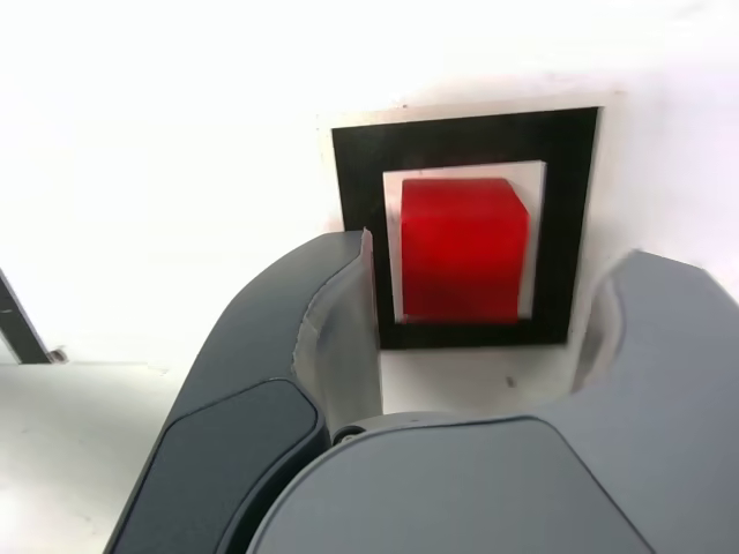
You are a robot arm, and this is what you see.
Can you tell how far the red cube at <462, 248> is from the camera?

Around 14.8cm

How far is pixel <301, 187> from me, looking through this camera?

Around 18.2cm

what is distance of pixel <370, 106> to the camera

Around 16.5cm

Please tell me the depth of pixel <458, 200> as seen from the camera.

Around 15.6cm

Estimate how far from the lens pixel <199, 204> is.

Around 19.0cm

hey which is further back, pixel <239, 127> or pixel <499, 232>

Pixel <239, 127>

